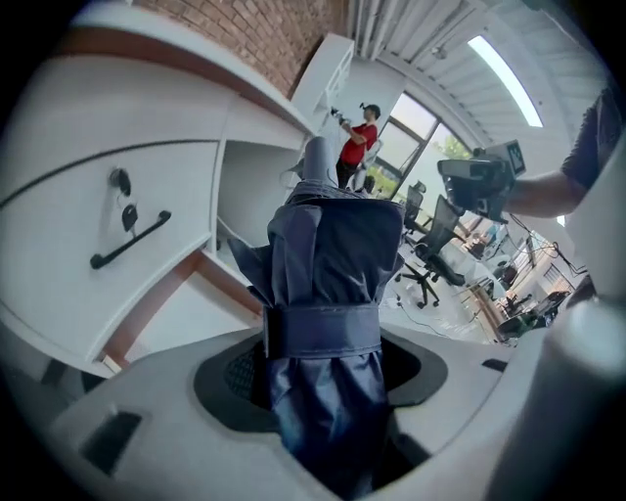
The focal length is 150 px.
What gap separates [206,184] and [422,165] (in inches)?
141.93

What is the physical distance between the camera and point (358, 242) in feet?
0.277

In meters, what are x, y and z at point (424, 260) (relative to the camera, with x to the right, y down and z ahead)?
(1.025, 0.099, 1.234)

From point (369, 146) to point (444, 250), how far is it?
152.8 centimetres

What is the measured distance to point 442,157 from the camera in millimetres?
2222

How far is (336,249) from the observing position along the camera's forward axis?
0.278ft

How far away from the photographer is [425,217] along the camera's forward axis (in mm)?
2556

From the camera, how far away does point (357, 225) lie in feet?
0.277

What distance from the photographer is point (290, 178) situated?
0.682m

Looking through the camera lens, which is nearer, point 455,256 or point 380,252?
point 380,252

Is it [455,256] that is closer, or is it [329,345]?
[329,345]

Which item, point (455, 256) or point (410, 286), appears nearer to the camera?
point (455, 256)

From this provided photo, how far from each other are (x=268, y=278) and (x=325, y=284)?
0.122 ft

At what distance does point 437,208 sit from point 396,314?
3.676ft

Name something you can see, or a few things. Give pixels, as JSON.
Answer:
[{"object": "black handle", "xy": [128, 241]}]

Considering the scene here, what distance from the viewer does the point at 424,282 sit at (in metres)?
1.352

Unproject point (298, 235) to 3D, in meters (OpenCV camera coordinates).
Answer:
(-0.010, -0.009, 0.083)

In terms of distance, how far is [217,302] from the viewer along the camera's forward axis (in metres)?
0.333
